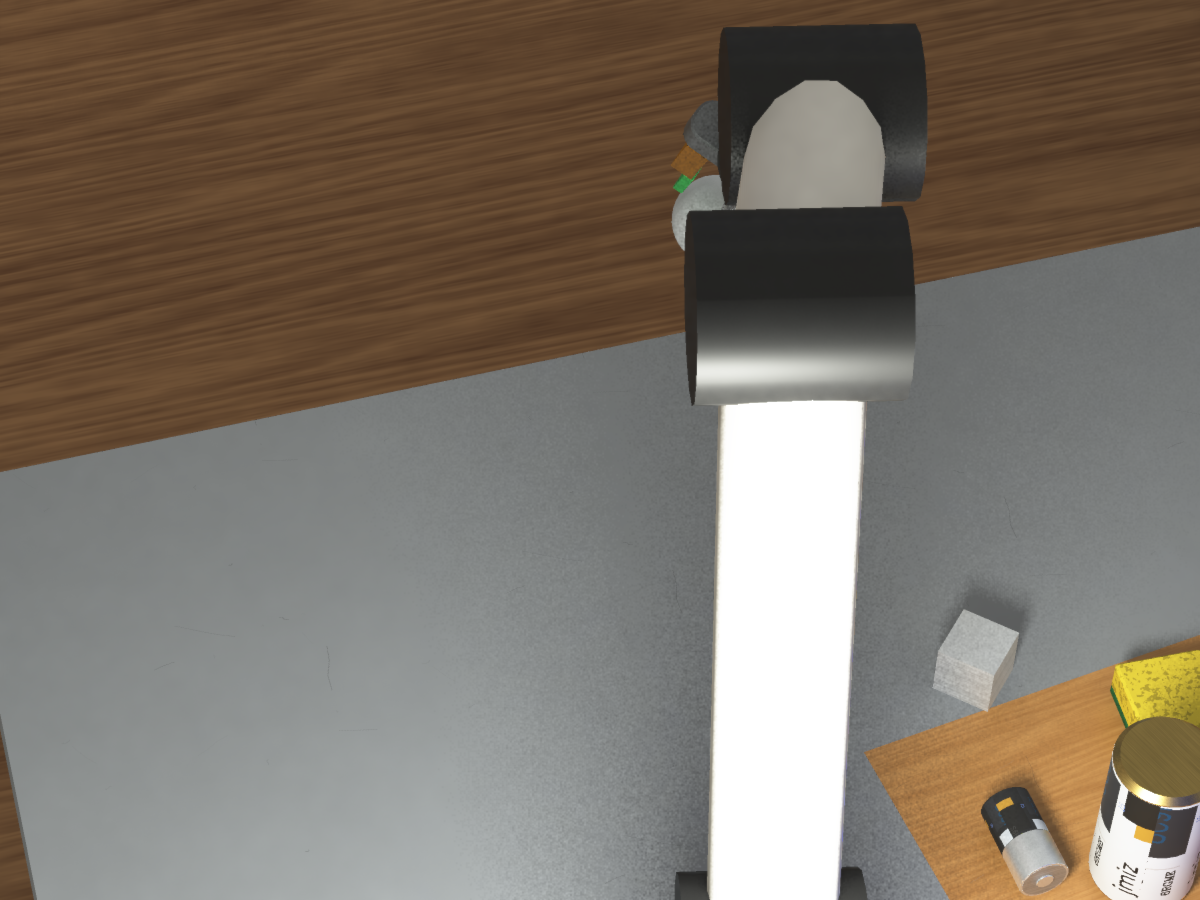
Can you tell how far the battery is from the camera? Use m. No need to be exact.
1.9 m
What's the z-distance of the cube at (975, 660) from the camera? Use m. No need to be exact.
2.0 m
Please report the distance between the lens and the can. Use m. No need to be exact.
1.9 m
What's the as-the-crow-flies distance from the cube at (975, 660) to the can at (1149, 813)? Use m. No need to be exact.
0.2 m
Is the cube at (975, 660) more than 0.07 m wide, edge to edge? Answer yes or no.
no
